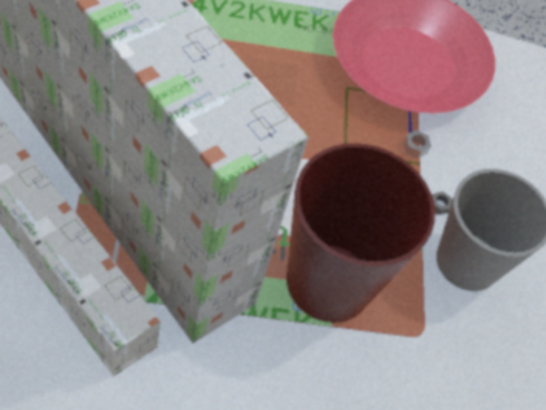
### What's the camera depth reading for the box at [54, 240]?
0.589 meters

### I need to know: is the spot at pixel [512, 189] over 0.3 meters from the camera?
Yes

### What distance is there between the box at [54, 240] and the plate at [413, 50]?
0.372 meters

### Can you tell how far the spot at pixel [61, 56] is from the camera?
0.557 meters

